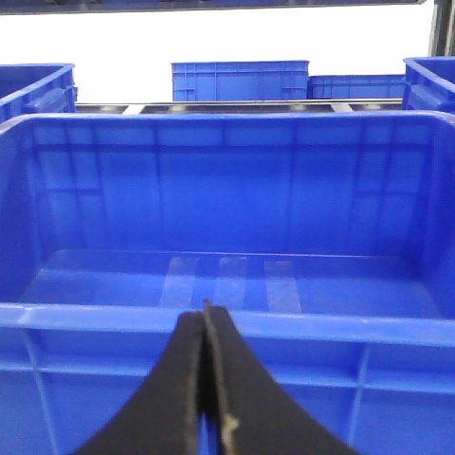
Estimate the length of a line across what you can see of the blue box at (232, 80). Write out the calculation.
Actual size ≈ 42.1 cm
Opposite edges: (173, 82), (307, 79)
Size in the image = sqrt((307 - 173)^2 + (82 - 79)^2) = 134 px
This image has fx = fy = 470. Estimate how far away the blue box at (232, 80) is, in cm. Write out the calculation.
Distance from the camera = focal length * actual size / size in the image = 470 * 42.1 / 134 = 147.7 cm
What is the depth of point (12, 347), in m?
0.20
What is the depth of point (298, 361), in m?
0.19
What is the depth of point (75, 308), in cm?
19.5
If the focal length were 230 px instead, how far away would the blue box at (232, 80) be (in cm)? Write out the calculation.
Distance from the camera = focal length * actual size / size in the image = 230 * 42.1 / 134 = 72.3 cm
